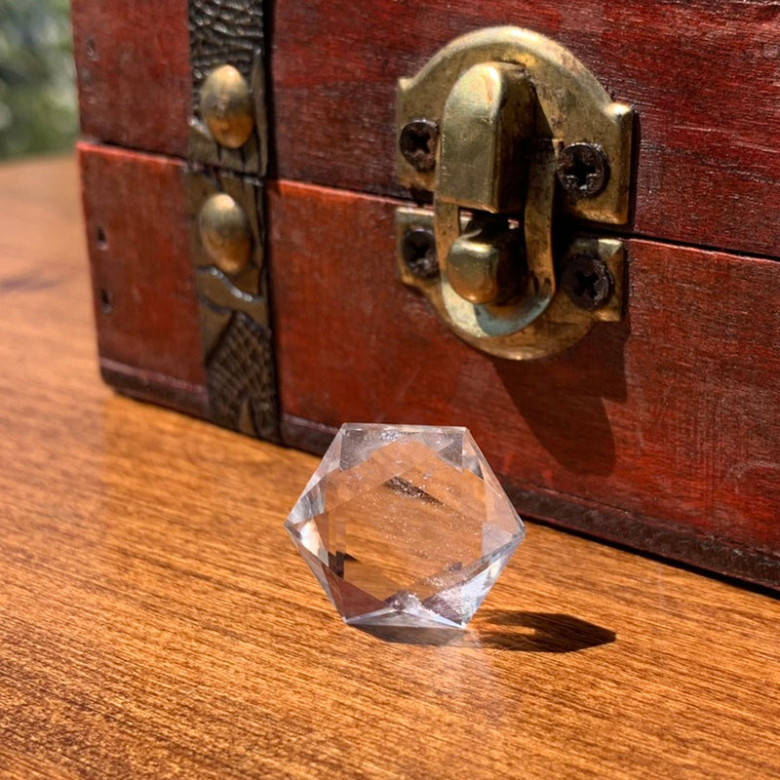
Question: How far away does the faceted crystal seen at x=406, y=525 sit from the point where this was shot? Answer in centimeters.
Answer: 21.0 centimeters.

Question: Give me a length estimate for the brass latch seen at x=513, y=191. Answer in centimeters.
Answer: 3.8 centimeters.

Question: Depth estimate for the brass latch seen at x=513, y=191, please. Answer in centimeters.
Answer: 22.1 centimeters.

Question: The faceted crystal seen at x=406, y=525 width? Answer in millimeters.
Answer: 23 millimeters.

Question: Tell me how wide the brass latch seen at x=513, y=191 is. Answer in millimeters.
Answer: 27 millimeters.

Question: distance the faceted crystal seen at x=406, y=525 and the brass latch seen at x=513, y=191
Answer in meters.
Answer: 0.041 meters.

